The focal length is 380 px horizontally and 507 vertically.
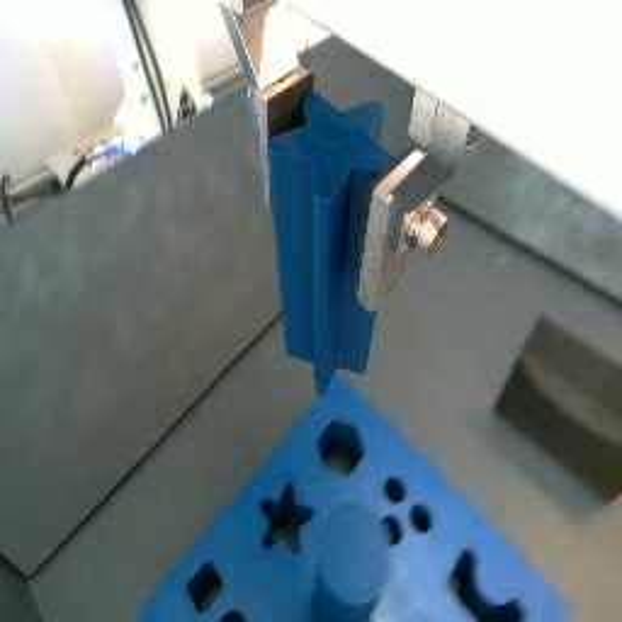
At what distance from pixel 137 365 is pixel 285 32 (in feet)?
1.09

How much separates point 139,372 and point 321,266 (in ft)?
1.07

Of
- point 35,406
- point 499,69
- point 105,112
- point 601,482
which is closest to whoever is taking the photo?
point 499,69

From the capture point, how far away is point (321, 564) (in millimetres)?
203

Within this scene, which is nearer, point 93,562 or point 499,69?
point 499,69

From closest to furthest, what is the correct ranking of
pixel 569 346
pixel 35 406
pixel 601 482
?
1. pixel 35 406
2. pixel 601 482
3. pixel 569 346

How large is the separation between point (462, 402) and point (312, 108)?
0.36 metres

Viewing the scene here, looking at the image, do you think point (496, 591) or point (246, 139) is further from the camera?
point (246, 139)

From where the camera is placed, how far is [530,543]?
0.35 metres

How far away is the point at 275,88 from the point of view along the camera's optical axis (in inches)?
5.28

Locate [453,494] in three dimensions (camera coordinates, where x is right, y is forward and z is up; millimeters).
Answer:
(128, 323, -116)

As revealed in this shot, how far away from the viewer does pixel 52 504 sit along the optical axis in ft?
1.13

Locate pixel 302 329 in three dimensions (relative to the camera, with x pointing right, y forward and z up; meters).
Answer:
(-0.001, 0.172, -0.005)

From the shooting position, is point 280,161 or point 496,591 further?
point 496,591

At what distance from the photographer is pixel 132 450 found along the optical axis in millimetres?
387

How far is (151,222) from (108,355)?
0.11m

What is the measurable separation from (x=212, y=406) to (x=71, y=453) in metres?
0.14

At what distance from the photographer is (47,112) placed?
75.7 centimetres

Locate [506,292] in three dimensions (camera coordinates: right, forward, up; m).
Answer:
(0.276, 0.514, 0.021)

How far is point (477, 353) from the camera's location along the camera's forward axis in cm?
46.3

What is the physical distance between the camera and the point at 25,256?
343 millimetres

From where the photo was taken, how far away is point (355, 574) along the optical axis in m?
0.20

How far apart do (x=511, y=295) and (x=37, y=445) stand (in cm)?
56.1
